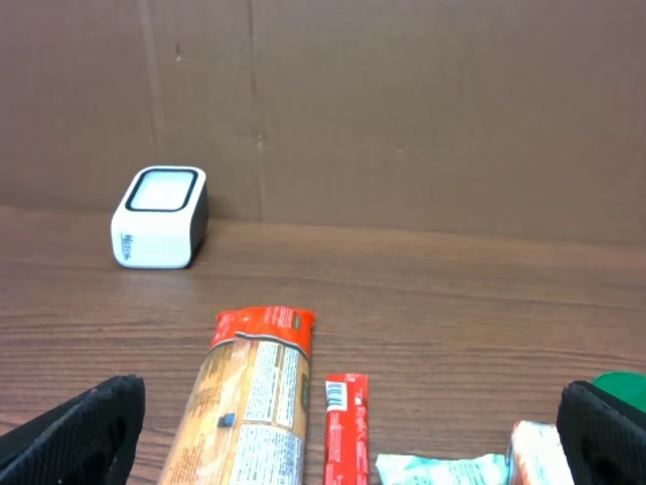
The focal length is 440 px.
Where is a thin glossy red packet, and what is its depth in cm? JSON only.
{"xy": [347, 458], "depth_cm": 27.6}
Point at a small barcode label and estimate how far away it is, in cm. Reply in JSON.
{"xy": [335, 388], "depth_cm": 33.8}
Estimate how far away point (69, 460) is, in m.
0.072
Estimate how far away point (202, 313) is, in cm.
43.5
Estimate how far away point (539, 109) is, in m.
0.551
